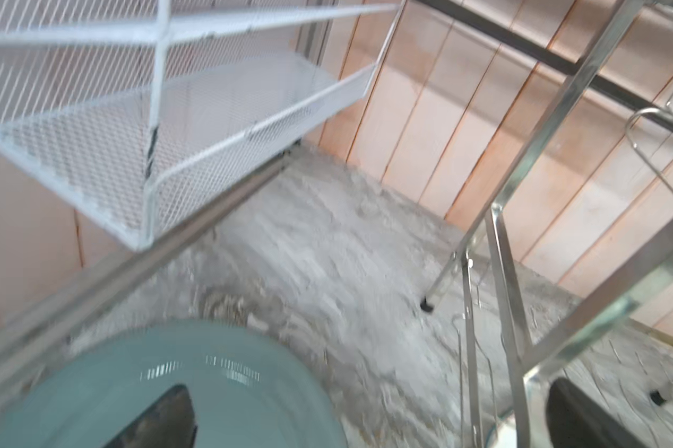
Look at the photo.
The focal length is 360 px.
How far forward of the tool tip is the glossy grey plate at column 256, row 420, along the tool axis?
3.9 inches from the fingertips.
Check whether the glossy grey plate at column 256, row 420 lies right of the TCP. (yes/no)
no
